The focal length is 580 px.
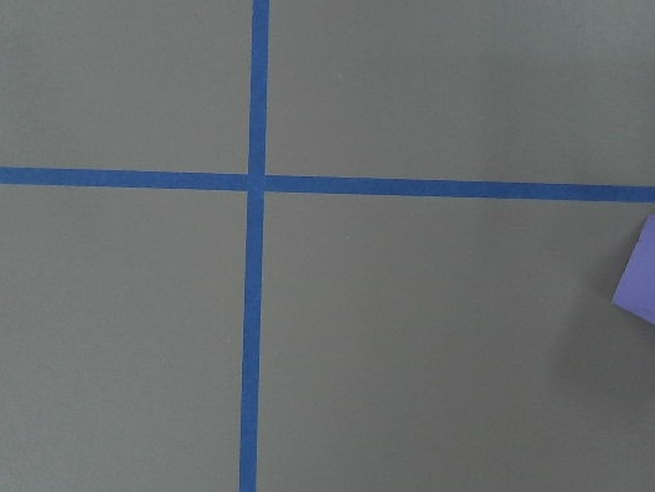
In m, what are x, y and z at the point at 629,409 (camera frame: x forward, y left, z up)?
(0.355, -0.184, -0.099)

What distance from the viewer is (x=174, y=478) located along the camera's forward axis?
0.338m

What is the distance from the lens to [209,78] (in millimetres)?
341

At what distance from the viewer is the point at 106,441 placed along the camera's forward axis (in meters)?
0.336

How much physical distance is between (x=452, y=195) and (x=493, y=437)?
148 millimetres

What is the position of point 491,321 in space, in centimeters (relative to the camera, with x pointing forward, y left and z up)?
(35.1, -9.9, -4.5)

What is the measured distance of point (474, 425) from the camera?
0.349 meters

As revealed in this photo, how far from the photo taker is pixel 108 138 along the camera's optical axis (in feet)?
1.107

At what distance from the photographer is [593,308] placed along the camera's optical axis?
355mm

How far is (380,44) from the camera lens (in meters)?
0.348

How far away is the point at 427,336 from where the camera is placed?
348 millimetres

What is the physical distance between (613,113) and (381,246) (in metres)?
0.165

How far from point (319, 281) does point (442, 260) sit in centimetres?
7.5

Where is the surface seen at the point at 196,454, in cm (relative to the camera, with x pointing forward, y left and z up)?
(33.9, 7.7, -12.3)

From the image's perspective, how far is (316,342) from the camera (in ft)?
1.128

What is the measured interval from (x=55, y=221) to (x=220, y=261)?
10.0cm

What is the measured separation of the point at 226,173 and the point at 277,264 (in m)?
0.062

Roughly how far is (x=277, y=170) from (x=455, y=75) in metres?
0.123

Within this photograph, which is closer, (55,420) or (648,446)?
(55,420)

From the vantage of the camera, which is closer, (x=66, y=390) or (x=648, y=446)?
(x=66, y=390)
